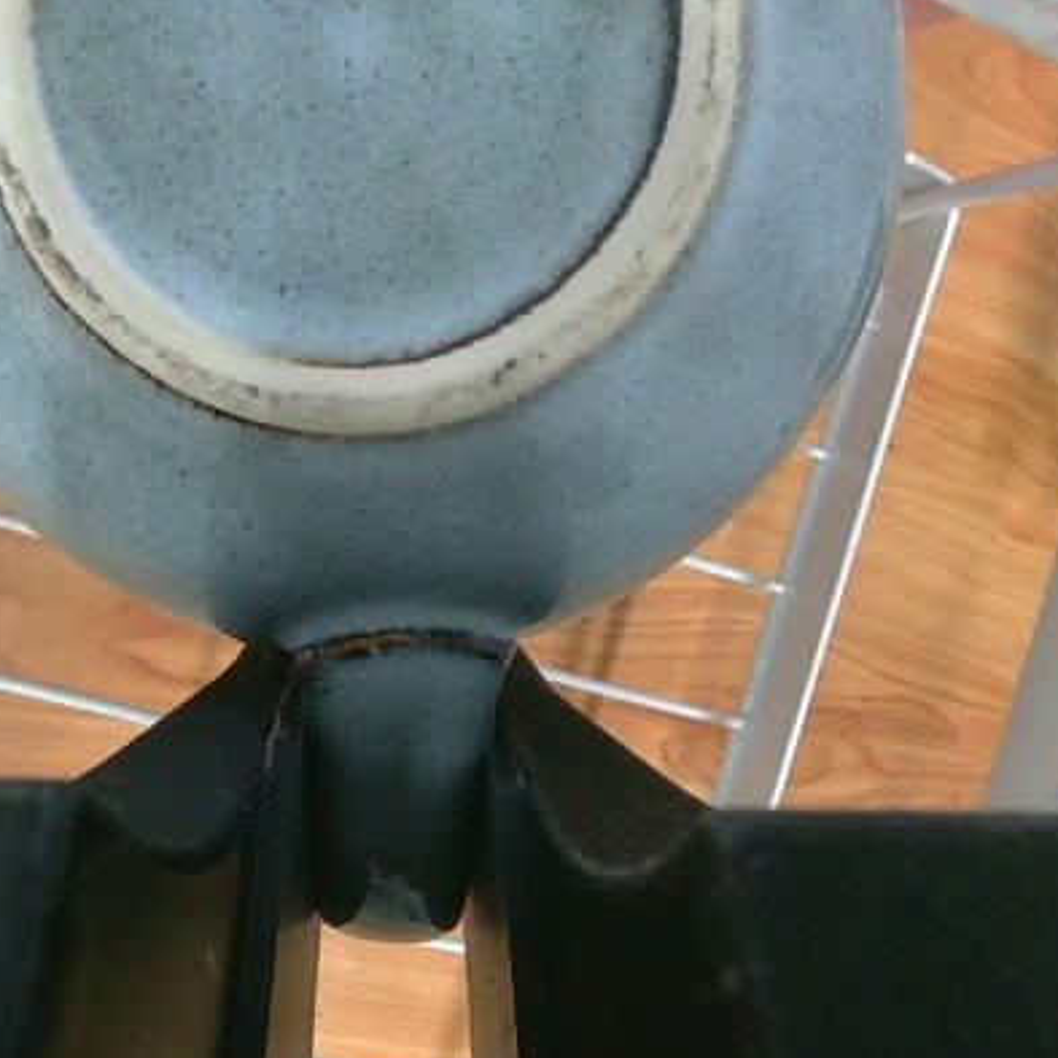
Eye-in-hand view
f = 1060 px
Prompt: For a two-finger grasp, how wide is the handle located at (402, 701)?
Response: Approximately 0.016 m

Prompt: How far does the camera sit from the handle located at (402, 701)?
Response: Approximately 0.093 m

